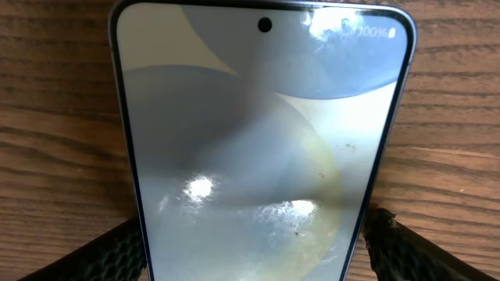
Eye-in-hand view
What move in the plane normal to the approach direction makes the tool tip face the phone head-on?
Right: 3 millimetres, up: 38 millimetres

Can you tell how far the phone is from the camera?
74 millimetres

